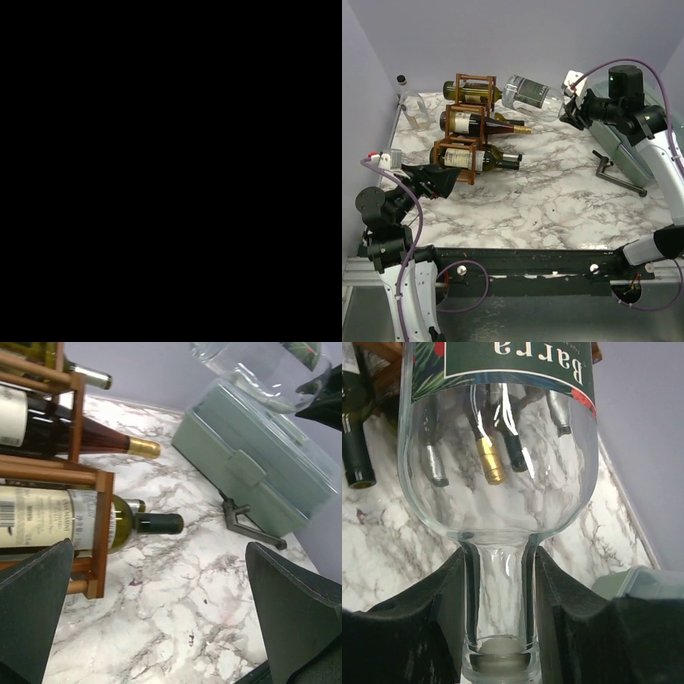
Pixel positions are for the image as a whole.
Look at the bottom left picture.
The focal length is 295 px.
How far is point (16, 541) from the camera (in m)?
0.262
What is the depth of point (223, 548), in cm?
67.8
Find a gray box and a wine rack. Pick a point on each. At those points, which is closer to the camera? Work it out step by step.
Gray box: pixel (259, 470), depth ≈ 70.0 cm
Wine rack: pixel (101, 522), depth ≈ 28.4 cm
Compare the depths: 28.4 < 70.0
Closer: wine rack
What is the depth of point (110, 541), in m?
0.318
